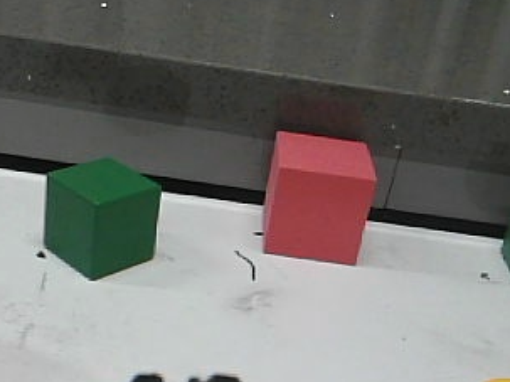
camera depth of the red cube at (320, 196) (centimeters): 49.2
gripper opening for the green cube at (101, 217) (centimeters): 6.5
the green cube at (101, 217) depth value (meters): 0.445
